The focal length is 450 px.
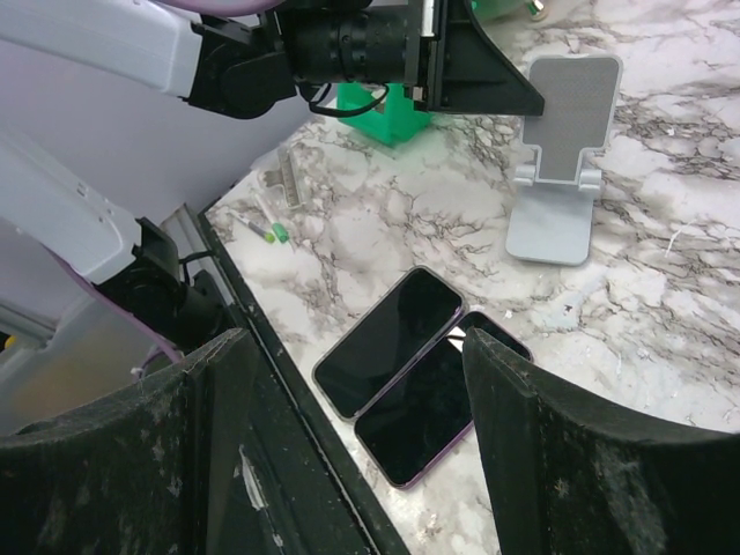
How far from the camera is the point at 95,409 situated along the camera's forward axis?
0.083 metres

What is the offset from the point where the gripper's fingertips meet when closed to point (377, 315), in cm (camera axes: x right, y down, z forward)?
(1.0, 1.3, 28.0)

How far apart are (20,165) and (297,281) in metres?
0.271

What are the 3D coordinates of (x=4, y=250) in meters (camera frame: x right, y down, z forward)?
(-0.532, -0.044, 0.644)

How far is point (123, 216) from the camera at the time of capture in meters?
0.421

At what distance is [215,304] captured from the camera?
53.3 cm

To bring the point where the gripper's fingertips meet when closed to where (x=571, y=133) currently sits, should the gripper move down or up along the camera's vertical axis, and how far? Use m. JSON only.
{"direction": "up", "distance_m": 0.131}

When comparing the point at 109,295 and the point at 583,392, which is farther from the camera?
the point at 109,295

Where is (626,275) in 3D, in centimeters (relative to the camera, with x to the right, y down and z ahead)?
(19.6, -0.4, 35.0)

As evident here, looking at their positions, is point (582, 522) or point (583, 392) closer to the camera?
point (582, 522)

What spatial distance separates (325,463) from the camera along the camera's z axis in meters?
0.386

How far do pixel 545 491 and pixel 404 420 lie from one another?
29.3 cm

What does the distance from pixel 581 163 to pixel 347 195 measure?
28.9 centimetres

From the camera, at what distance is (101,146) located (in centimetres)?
63.8

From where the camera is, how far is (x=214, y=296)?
56.5cm

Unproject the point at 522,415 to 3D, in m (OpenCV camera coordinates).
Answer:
(0.029, 0.027, 0.090)

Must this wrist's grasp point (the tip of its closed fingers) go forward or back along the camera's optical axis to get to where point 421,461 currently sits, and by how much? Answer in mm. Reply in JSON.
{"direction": "forward", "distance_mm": 188}

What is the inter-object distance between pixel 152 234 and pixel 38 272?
1.215 feet

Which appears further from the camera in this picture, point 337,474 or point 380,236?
point 380,236

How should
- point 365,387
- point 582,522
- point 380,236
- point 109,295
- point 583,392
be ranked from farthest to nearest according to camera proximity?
1. point 380,236
2. point 109,295
3. point 365,387
4. point 583,392
5. point 582,522

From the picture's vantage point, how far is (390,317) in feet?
1.379

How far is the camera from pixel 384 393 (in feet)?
1.253

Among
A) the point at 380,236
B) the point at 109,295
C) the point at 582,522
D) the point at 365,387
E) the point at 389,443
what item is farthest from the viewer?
the point at 380,236

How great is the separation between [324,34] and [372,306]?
0.774ft

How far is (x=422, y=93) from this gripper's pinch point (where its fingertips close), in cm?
24.4

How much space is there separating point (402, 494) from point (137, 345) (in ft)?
1.417

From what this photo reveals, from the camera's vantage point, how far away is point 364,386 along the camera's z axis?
1.290ft
